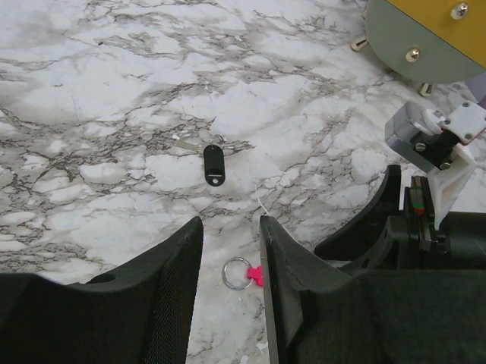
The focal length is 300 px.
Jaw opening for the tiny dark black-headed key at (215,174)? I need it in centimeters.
2.1
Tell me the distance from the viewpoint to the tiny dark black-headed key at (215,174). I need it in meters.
0.316
